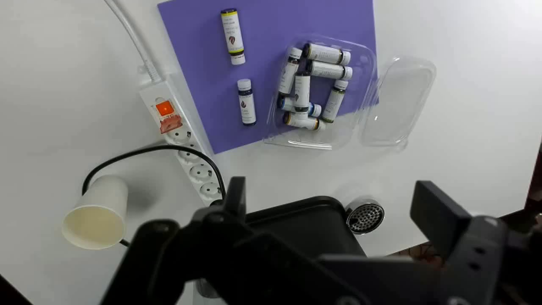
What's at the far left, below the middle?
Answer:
It's a pale cup lying on its side.
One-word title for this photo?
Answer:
Workspace
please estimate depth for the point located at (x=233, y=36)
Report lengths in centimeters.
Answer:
46.6 cm
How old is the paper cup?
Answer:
Can't tell from the photo.
